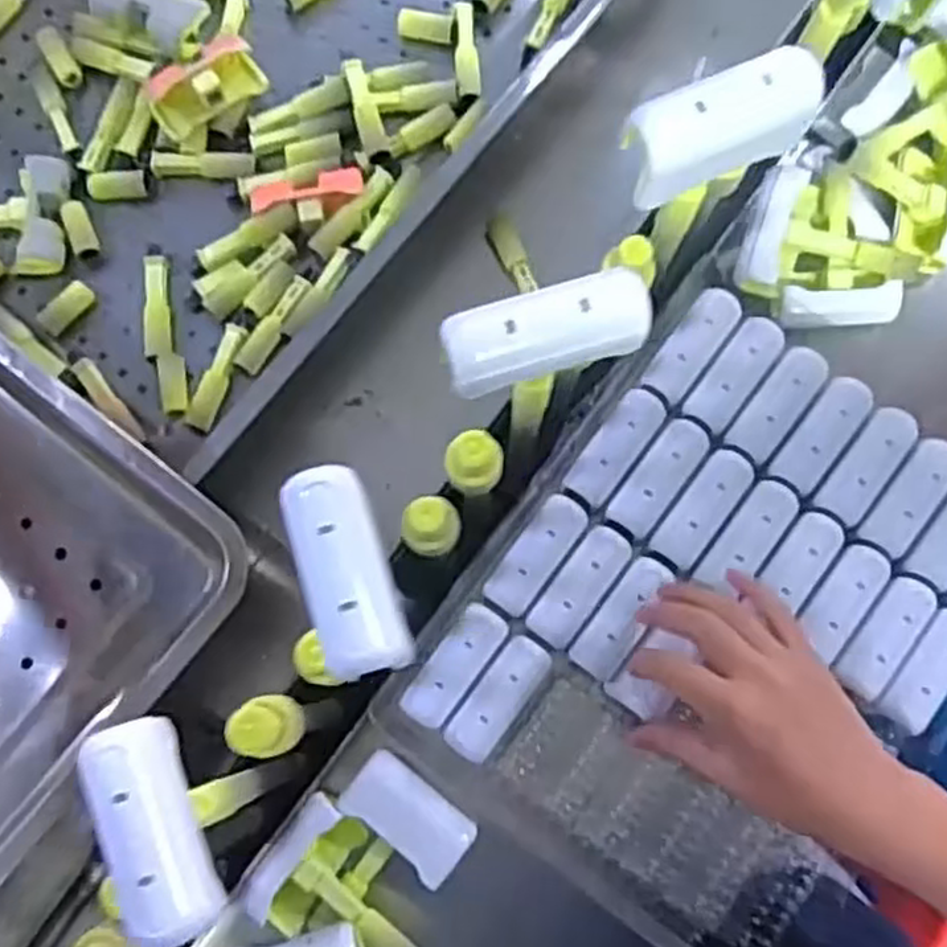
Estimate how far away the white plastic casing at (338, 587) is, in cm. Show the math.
Endpoints: (312, 467), (373, 674)
Actual span ≈ 7.7 cm
Span in pixels = √((373 − 312)² + (674 − 467)²) = 216 px
Focal length ≈ 930 px
Depth = focal length × actual span / span in pixels = 930 × 7.7 / 216 = 33.2 cm
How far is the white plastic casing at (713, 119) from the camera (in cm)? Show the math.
Endpoints: (638, 161), (824, 80)
Actual span ≈ 7.9 cm
Span in pixels = √((824 − 638)² + (161 − 80)²) = 203 px
Depth = focal length × actual span / span in pixels = 930 × 7.9 / 203 = 36.2 cm
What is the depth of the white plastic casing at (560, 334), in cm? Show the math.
Endpoints: (445, 363), (652, 302)
Actual span ≈ 8.0 cm
Span in pixels = √((652 − 445)² + (363 − 302)²) = 216 px
Depth = focal length × actual span / span in pixels = 930 × 8.0 / 216 = 34.4 cm
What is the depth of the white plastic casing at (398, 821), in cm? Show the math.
Endpoints: (356, 773), (460, 861)
Actual span ≈ 8.0 cm
Span in pixels = √((460 − 356)² + (861 − 773)²) = 136 px
Depth = focal length × actual span / span in pixels = 930 × 8.0 / 136 = 54.7 cm
